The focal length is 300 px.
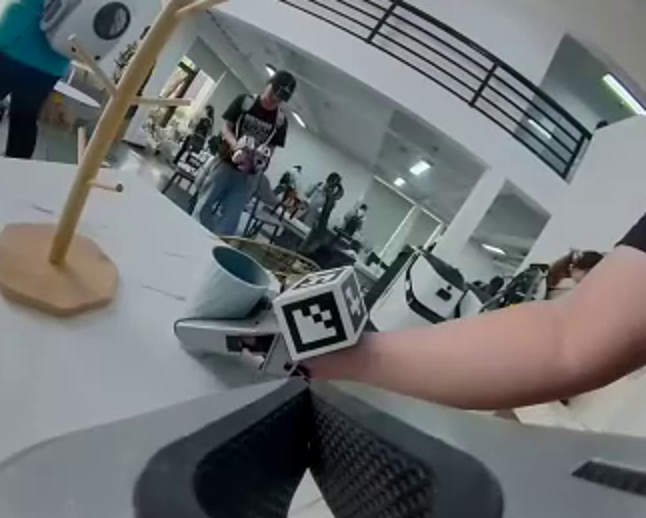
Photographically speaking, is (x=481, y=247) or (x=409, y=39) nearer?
(x=409, y=39)

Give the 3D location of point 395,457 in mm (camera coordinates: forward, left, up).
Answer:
(67, -18, -49)

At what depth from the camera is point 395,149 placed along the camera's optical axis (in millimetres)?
4450

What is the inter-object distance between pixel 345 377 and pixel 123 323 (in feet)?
0.83

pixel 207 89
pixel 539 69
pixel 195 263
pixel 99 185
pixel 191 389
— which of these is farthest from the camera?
pixel 207 89

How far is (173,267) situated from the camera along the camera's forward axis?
0.47m

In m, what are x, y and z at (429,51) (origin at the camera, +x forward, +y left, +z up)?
(2.987, -1.274, 2.414)

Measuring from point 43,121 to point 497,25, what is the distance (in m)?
5.00

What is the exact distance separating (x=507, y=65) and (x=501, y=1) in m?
0.85

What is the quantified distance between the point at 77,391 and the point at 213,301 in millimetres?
159

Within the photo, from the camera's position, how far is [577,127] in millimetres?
2818

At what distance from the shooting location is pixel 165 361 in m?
0.30

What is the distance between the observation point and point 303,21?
3093 millimetres

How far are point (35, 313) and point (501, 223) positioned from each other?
4.20 metres

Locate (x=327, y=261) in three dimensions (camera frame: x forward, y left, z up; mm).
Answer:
(2968, -40, -21)

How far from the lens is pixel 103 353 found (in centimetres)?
25.3

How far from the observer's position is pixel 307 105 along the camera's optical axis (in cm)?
463.7

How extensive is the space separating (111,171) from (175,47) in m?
4.80

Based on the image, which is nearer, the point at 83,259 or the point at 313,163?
the point at 83,259

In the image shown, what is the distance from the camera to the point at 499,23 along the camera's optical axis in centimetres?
270.0

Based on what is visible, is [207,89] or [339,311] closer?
[339,311]

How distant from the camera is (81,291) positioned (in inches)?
11.03

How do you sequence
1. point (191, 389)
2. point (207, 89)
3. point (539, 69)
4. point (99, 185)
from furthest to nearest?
point (207, 89) > point (539, 69) > point (191, 389) > point (99, 185)
